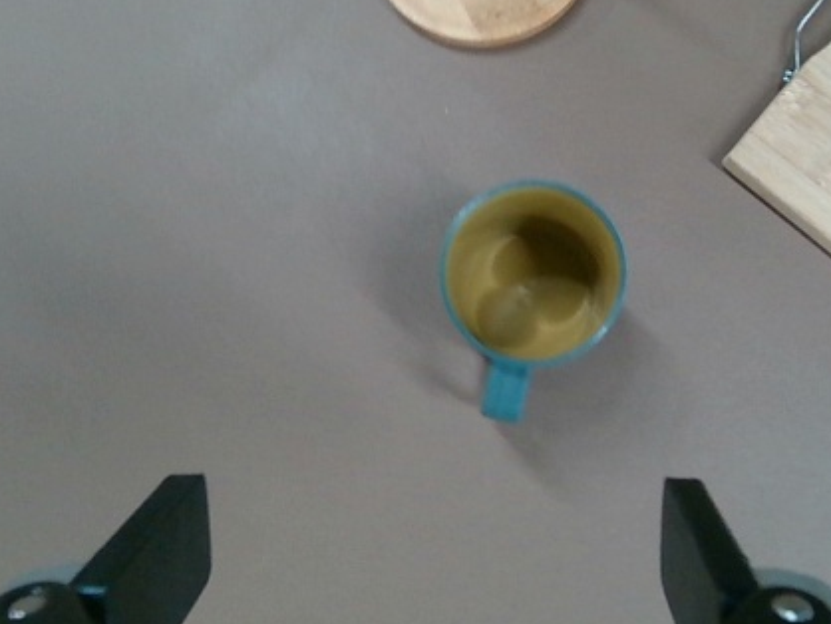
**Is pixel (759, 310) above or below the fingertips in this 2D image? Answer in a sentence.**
Pixel (759, 310) appears above the fingertips in the 2D image.

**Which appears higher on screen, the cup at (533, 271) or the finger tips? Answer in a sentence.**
The cup at (533, 271) is higher in the image.

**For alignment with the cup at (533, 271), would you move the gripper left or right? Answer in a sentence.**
It's right for the cup at (533, 271).

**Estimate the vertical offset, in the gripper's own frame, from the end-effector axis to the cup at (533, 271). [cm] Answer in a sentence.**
Nudge it 1.6 cm up.

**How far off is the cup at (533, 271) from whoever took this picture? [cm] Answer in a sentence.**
The depth is 43.0 cm.

